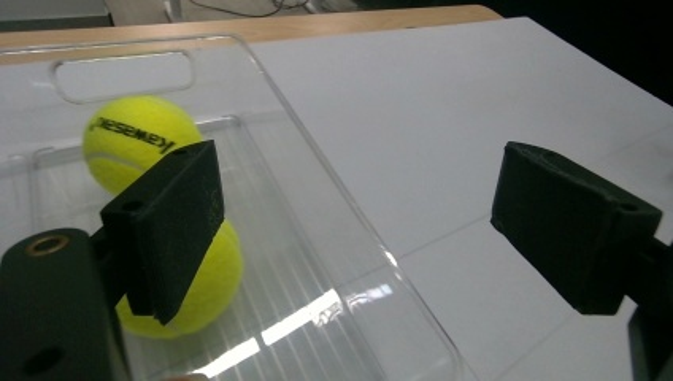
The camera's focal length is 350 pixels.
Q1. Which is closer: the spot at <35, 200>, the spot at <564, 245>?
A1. Should be the spot at <564, 245>.

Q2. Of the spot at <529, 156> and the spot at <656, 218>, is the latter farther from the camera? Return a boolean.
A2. false

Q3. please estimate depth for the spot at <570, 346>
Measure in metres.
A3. About 0.228 meters from the camera.

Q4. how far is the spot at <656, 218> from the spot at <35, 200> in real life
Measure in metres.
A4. approx 0.298 meters

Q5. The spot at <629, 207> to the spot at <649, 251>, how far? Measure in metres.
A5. My estimate is 0.010 meters.

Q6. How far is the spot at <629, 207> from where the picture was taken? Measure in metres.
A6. 0.066 meters.

